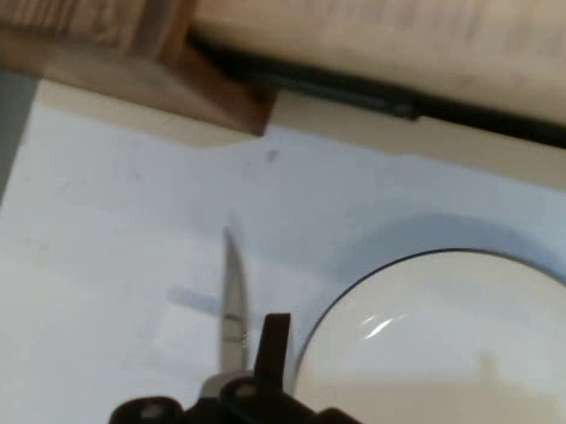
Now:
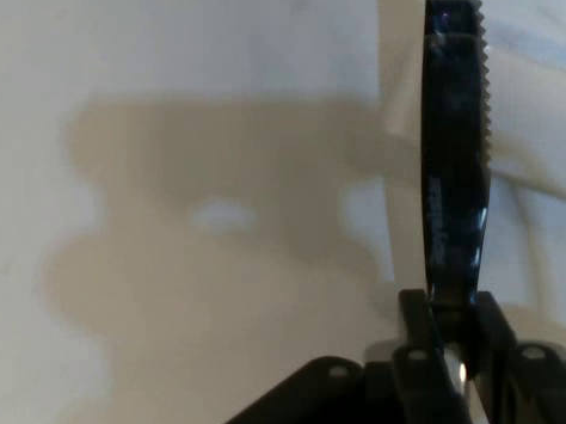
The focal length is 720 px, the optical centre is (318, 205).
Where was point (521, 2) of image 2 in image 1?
[209, 291]
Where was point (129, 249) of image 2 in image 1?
[39, 418]
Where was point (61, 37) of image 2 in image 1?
[20, 317]
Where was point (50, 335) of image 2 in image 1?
out of view
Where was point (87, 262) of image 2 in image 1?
out of view
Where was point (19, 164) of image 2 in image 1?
out of view
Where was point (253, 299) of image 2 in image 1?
out of view
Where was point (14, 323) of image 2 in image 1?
out of view
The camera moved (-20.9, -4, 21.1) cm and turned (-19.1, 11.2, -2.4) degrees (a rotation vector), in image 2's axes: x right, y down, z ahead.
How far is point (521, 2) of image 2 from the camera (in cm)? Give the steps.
In image 1: (209, 291)
Lens distortion: small
Without the rotation = (209, 291) rotated by (19.1, -11.2, 2.4) degrees = (55, 37)
Parallax in x = 55 - 521 = -466 px
Pixels from centre = 55 - 318 = -263 px
Depth = (focal length * move right - pixels from centre * move ahead) / parallax = (720 * (-20.9) - (-263) * 21.1) / (-466) = (-15048 - (-5549.3)) / (-466) = -9498.7 / (-466) = 20.4 cm
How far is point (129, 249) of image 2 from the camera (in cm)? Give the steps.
In image 1: (39, 418)
Lens distortion: small
Without the rotation = (39, 418) rotated by (19.1, -11.2, 2.4) degrees = (-128, 165)
Parallax in x = -128 - 129 = -257 px
Pixels from centre = -128 - 318 = -446 px
Depth = (focal length * move right - pixels from centre * move ahead) / parallax = (720 * (-20.9) - (-446) * 21.1) / (-257) = (-15048 - (-9410.6)) / (-257) = -5637.4 / (-257) = 21.9 cm
